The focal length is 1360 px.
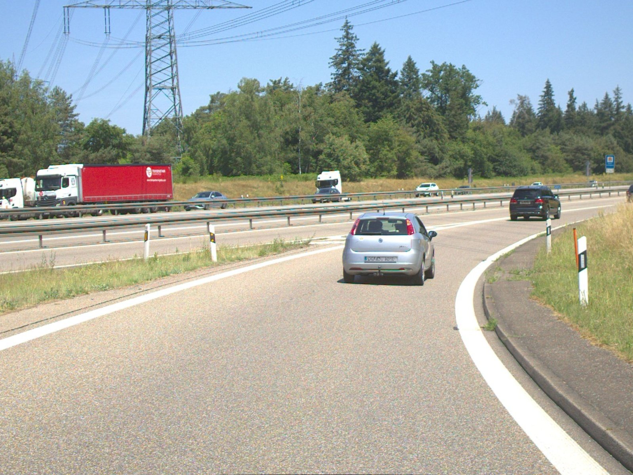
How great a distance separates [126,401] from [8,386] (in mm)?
1327

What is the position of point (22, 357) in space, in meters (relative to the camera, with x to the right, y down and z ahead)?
(-3.07, 1.24, 14.15)

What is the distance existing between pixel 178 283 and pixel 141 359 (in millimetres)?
13106

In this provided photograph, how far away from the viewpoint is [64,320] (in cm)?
1848

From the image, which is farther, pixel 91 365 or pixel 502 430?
pixel 91 365

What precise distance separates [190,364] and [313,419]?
3.84 m

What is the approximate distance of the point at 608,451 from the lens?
9.45 metres

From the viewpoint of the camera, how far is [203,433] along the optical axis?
31.8 ft

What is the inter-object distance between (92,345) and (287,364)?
2.65 meters

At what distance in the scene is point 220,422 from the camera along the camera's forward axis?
33.8ft

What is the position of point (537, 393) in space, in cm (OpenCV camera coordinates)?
(205, 143, 1255)

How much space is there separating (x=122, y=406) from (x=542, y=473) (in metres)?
3.83

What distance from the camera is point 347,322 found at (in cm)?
1939

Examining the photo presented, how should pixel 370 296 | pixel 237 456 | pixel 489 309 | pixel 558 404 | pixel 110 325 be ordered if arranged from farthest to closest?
pixel 370 296 > pixel 489 309 > pixel 110 325 > pixel 558 404 > pixel 237 456

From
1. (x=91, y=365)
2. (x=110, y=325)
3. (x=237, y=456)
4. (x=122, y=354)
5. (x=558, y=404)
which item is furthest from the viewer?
(x=110, y=325)

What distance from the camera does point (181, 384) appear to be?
12.4 meters

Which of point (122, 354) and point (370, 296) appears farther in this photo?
point (370, 296)

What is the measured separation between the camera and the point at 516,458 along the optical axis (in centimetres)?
903

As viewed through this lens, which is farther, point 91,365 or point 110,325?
point 110,325

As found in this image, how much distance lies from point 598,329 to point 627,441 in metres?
7.49

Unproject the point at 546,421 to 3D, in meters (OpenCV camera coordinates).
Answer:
(1.82, 1.45, 10.76)

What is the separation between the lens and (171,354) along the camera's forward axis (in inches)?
585

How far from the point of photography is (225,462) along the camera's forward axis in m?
8.58
